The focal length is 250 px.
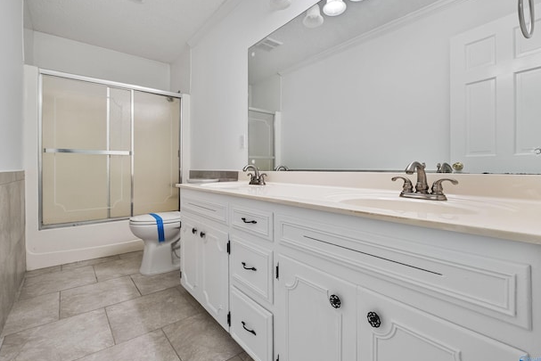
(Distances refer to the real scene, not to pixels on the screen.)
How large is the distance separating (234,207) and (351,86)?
0.89 m

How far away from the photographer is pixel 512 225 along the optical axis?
47 centimetres

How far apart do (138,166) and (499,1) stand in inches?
118

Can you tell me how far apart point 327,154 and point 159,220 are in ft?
4.73

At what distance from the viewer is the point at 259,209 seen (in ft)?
3.25

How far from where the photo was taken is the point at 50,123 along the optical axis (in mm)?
2297

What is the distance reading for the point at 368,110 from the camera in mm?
1275

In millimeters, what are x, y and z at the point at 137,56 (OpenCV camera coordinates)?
(-1747, -1630, 3301)

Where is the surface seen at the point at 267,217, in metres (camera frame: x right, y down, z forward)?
(-0.01, 0.14, 0.96)

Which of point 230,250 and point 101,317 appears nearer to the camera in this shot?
point 230,250

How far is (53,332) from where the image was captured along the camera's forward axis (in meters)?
1.33

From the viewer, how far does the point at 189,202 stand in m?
1.58

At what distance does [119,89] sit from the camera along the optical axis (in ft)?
8.70

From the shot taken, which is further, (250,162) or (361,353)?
(250,162)

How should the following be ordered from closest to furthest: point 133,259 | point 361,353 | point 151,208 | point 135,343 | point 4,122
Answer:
point 361,353, point 135,343, point 4,122, point 133,259, point 151,208

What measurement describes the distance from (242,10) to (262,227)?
6.53 ft

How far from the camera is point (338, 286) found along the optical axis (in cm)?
72

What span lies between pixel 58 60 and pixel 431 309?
392 centimetres

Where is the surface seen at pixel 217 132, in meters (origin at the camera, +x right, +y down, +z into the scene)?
(-0.53, -0.48, 2.51)

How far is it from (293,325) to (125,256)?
2.30m

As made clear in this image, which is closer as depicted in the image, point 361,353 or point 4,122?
point 361,353

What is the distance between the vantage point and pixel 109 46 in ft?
10.00

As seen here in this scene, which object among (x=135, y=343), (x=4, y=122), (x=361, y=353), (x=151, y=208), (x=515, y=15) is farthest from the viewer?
(x=151, y=208)
